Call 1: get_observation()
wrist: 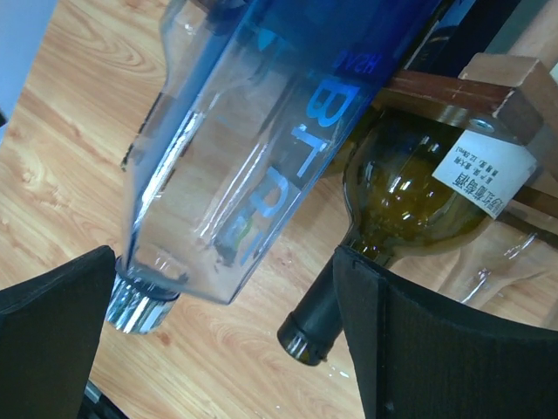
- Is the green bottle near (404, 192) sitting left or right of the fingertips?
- Right!
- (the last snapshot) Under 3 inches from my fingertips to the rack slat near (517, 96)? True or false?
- False
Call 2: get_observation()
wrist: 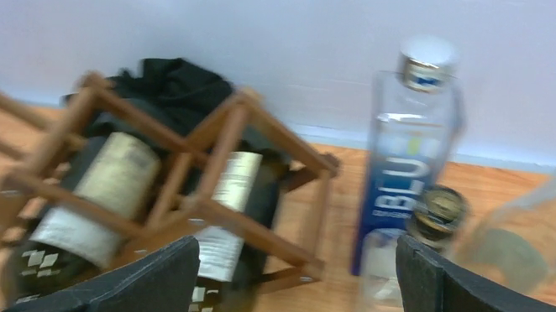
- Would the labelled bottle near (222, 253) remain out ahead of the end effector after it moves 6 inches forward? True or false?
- False
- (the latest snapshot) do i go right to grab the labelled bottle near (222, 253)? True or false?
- False
